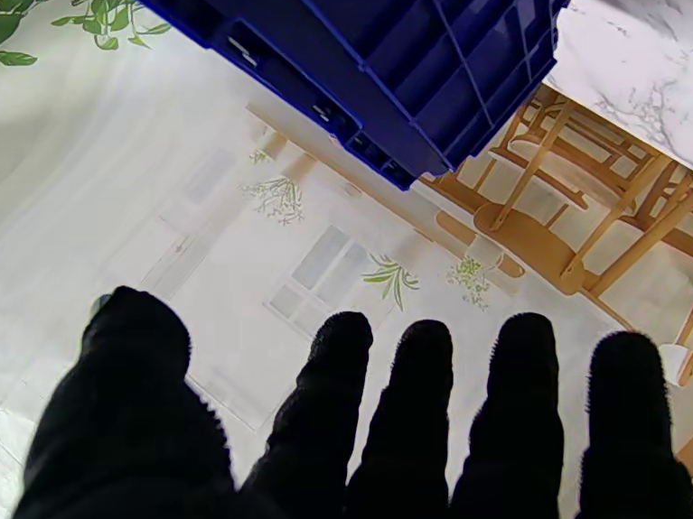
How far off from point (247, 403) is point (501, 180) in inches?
18.71

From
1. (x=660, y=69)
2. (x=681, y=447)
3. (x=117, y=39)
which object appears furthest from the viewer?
(x=117, y=39)

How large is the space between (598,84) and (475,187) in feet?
1.153

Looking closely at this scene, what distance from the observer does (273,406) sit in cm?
68.5

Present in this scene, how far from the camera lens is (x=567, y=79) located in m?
0.383

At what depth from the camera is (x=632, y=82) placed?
0.317 metres

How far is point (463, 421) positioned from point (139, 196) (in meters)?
0.576

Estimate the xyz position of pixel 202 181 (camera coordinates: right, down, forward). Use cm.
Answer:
(-21.6, -11.8, 76.4)

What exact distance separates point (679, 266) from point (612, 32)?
0.454 meters

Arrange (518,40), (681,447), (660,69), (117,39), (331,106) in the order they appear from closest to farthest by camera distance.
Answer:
(331,106)
(518,40)
(660,69)
(681,447)
(117,39)

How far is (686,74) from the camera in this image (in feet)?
0.876

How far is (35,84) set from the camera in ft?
2.623

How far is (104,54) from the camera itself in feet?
2.555

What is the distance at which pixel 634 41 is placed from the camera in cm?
27.4

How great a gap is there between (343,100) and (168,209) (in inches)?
25.71

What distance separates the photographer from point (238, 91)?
2.562ft

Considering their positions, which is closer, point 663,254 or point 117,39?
point 663,254

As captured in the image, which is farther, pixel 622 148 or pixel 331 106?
pixel 622 148

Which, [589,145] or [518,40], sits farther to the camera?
[589,145]

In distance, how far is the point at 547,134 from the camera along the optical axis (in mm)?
668

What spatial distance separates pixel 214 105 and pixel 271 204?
0.190 m

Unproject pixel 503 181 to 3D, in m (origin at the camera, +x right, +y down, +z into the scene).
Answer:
(0.227, -0.111, 0.695)

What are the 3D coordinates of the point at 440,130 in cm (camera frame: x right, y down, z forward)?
(4.2, -5.7, 21.7)
